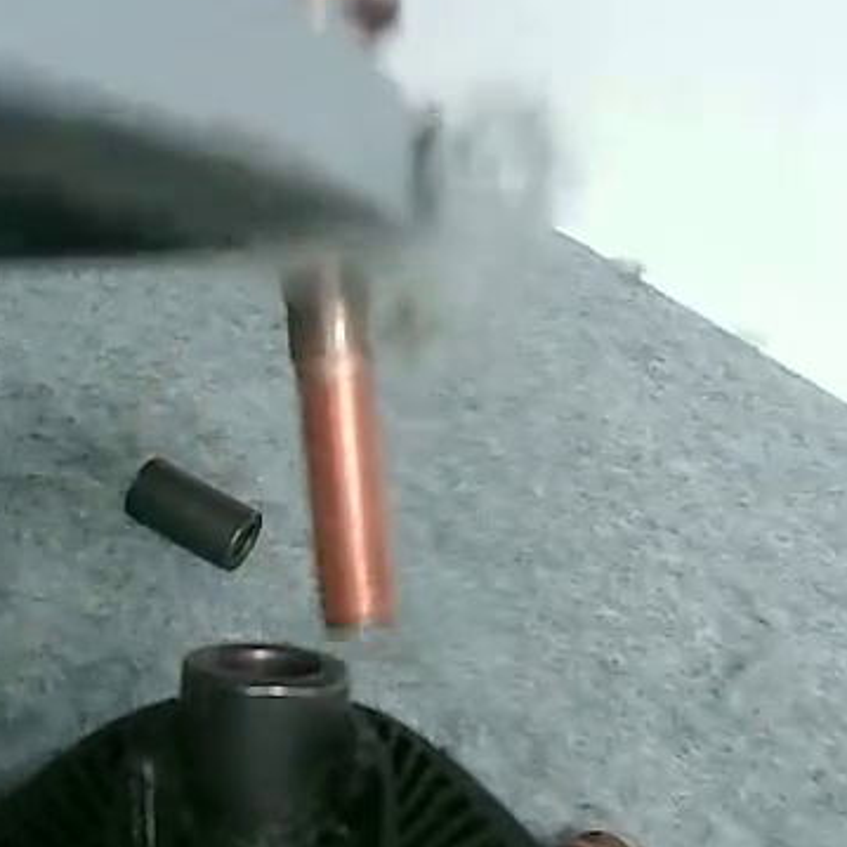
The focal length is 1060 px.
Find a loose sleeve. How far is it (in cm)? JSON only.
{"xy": [189, 513], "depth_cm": 27.9}
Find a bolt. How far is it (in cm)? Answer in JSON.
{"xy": [340, 458], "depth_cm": 11.7}
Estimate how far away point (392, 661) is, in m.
0.274
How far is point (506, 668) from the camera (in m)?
0.282
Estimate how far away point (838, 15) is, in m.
0.397
